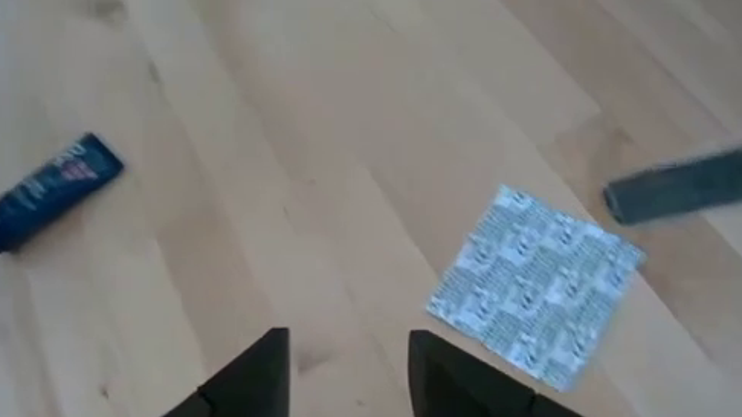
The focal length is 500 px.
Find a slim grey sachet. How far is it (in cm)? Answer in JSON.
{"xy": [706, 177], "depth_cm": 27.3}
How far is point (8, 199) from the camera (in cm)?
32.6
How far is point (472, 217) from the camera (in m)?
0.29
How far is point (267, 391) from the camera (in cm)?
7.6
